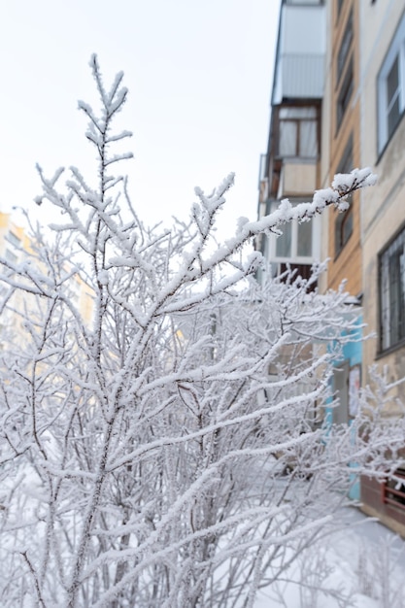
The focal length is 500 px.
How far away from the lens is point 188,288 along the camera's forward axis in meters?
3.49

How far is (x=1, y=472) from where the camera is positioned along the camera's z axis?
6.73ft

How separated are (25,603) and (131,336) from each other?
232cm

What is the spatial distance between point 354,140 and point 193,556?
10.3 meters

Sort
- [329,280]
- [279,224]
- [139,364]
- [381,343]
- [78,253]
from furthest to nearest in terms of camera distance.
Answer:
[329,280], [381,343], [78,253], [139,364], [279,224]

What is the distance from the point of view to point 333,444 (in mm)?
3734

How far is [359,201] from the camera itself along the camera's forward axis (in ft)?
32.4

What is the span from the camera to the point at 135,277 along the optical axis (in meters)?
2.93

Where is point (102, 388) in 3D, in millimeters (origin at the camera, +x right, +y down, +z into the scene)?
(-276, 234, 1384)

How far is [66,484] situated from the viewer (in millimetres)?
2609

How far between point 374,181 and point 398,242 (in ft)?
23.0

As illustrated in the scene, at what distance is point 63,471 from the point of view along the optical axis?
1390 mm

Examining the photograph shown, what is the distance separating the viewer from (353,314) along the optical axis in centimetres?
895

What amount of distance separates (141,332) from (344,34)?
13160mm

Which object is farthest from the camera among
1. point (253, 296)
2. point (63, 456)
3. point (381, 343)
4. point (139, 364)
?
point (381, 343)

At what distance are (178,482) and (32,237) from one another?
1.95 metres

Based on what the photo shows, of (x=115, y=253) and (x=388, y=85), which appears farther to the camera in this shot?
(x=388, y=85)

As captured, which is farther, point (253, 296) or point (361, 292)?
point (361, 292)

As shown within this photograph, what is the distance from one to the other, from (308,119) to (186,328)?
1260cm

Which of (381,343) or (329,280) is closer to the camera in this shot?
(381,343)

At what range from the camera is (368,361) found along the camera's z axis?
856 centimetres

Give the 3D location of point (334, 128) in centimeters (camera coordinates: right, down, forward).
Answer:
(331, -440, 1259)

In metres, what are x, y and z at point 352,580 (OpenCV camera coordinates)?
(1.45, 2.67, 4.86)
